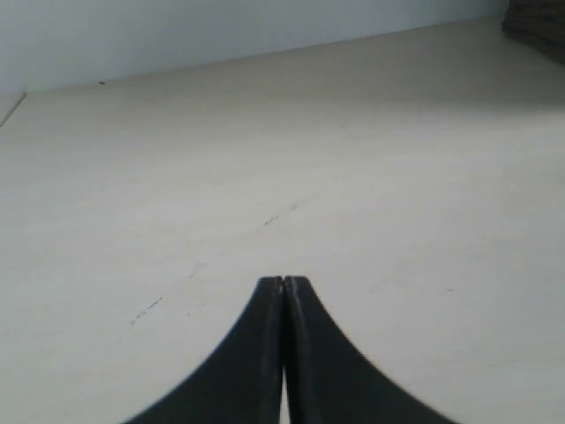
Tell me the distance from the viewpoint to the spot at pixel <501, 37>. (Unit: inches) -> 24.4 inches.
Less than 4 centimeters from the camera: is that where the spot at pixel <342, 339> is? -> No.
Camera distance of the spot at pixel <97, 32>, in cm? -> 61.8 centimeters.
